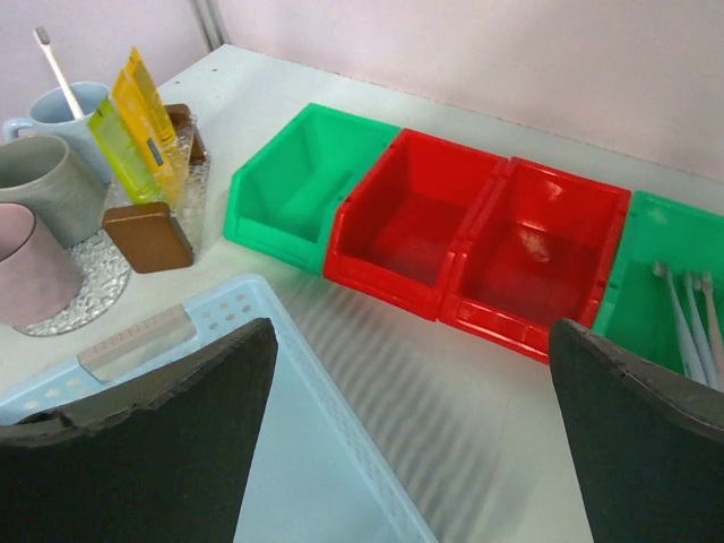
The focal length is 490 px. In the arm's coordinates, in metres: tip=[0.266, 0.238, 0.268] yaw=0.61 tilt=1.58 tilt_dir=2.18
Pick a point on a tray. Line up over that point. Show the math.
Tray: at (326, 494)
Going straight down, the gripper lands at: (438, 529)
Offset right in the picture ~ -0.083 m
Offset up in the picture ~ 0.024 m
Picture right, in the arm's axes = (cos(yaw), sin(yaw)) = (cos(0.61), sin(0.61)) = (0.820, 0.573)
Picture up, in the arm's axes = (-sin(yaw), cos(yaw)) = (-0.573, 0.820)
Move = offset right * picture right + offset up * picture up = -0.083 * (0.820, 0.573) + 0.024 * (-0.573, 0.820) = (-0.082, -0.028) m
Goal = tip + move = (0.266, 0.238) + (-0.082, -0.028) = (0.184, 0.210) m
Distance to move = sqrt((-0.082)**2 + (-0.028)**2) = 0.087 m
Lined up already (within 0.02 m)? 0.087 >= 0.02, so no
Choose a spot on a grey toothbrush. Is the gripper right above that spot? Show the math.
Grey toothbrush: at (686, 345)
Going straight down, the gripper lands at: (438, 529)
Offset right in the picture ~ 0.205 m
Offset up in the picture ~ 0.122 m
Picture right, in the arm's axes = (cos(yaw), sin(yaw)) = (cos(0.61), sin(0.61)) = (0.820, 0.573)
Picture up, in the arm's axes = (-sin(yaw), cos(yaw)) = (-0.573, 0.820)
Move = offset right * picture right + offset up * picture up = 0.205 * (0.820, 0.573) + 0.122 * (-0.573, 0.820) = (0.098, 0.218) m
Goal = tip + move = (0.266, 0.238) + (0.098, 0.218) = (0.364, 0.456) m
Distance to move = sqrt(0.098**2 + 0.218**2) = 0.239 m
Lined up (within 0.02 m)? 0.239 >= 0.02, so no
